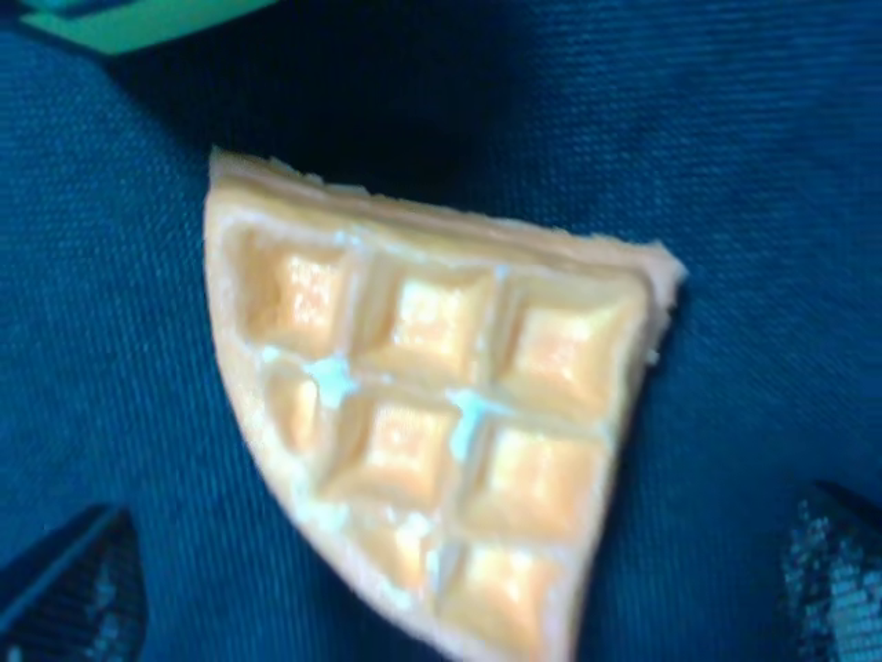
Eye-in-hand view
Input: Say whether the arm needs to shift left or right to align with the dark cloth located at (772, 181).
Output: Right
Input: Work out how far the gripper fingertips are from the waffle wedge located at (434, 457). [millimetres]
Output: 24 mm
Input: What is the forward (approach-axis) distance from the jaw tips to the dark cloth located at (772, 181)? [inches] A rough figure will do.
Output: 2 in
